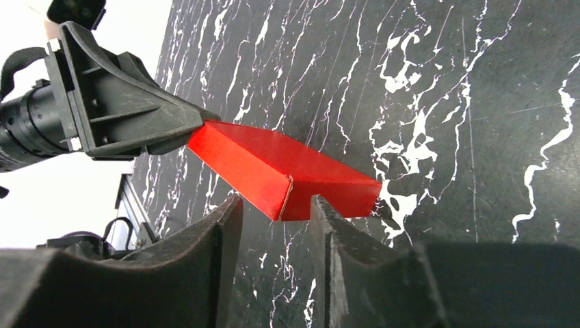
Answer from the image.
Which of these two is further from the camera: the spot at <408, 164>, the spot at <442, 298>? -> The spot at <408, 164>
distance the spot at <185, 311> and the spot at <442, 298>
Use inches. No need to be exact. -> 2 in
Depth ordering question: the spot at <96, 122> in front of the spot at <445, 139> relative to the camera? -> No
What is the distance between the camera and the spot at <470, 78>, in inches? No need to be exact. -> 6 in
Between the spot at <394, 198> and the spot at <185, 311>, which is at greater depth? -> The spot at <394, 198>
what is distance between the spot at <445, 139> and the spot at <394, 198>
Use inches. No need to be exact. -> 2 in
